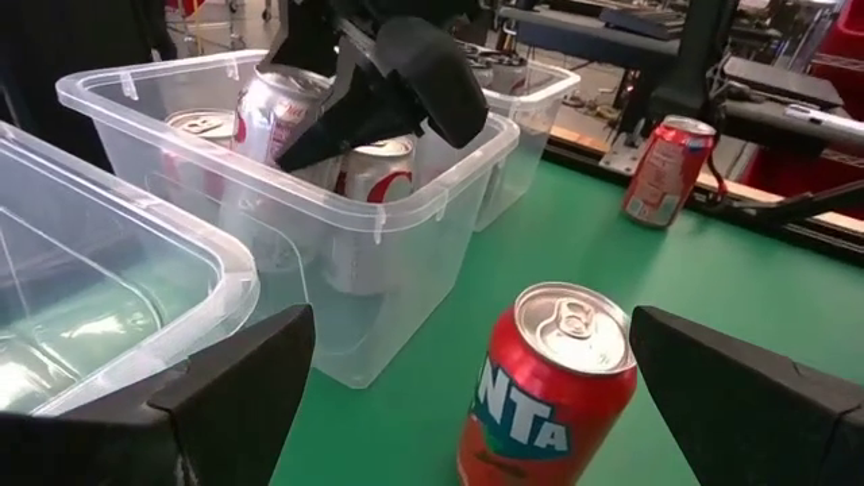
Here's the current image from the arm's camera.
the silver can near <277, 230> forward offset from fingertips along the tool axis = 4.9 in.
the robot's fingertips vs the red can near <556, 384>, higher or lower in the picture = Higher.
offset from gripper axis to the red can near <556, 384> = Right by 1.4 in, then down by 2.0 in.
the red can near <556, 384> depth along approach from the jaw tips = 1.7 in.
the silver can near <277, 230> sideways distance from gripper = Left by 3.7 in.
